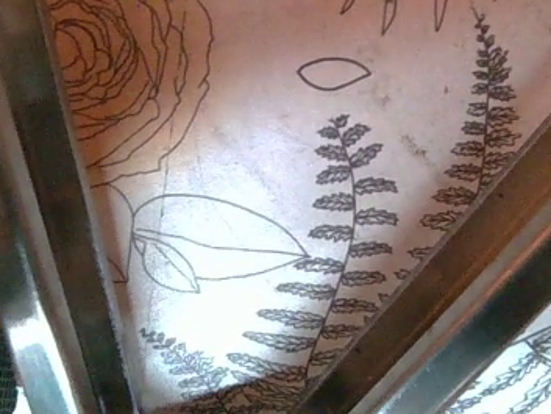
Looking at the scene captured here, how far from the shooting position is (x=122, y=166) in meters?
0.084

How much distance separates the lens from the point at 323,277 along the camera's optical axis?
0.094 m

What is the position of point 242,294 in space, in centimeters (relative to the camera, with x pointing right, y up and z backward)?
(-0.5, -1.3, -9.5)

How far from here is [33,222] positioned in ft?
0.258

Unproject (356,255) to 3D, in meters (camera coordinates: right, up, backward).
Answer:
(0.012, -0.007, -0.092)

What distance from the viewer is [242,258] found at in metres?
0.092

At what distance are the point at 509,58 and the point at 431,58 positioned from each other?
0.010m

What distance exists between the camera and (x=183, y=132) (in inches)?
3.23

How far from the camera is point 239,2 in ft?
0.244

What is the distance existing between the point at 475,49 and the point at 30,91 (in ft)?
0.188

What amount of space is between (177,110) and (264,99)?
0.012m

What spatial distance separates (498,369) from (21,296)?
0.076 meters

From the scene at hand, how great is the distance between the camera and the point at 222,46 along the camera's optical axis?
7.7 cm

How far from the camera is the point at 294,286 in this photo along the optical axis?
9.4cm

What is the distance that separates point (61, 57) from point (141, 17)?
1.2 cm

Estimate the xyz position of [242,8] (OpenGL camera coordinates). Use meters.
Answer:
(-0.004, 0.025, -0.075)

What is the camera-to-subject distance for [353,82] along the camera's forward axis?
0.079 m

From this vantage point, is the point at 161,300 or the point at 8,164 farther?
the point at 161,300

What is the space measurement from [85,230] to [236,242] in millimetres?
21
